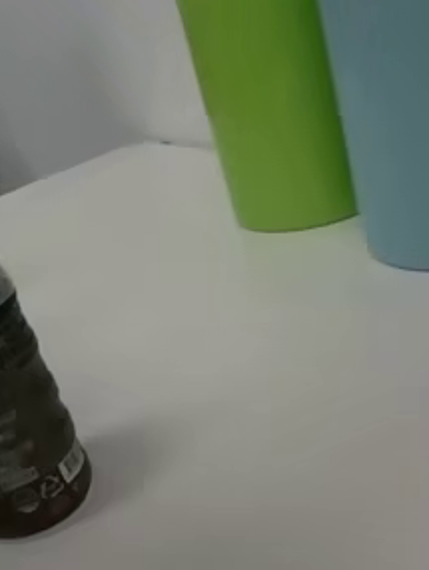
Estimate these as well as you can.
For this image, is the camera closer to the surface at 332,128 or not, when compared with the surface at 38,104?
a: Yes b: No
a: Yes
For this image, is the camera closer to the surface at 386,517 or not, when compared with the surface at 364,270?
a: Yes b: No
a: Yes
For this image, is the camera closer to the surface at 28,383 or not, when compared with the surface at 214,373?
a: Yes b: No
a: Yes
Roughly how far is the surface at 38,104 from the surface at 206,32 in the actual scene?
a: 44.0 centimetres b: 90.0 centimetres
b: 90.0 centimetres
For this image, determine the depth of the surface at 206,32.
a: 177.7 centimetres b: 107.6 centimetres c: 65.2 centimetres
c: 65.2 centimetres
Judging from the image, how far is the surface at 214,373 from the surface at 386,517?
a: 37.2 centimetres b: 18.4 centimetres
b: 18.4 centimetres
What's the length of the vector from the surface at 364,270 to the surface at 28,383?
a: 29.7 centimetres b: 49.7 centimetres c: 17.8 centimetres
a: 29.7 centimetres
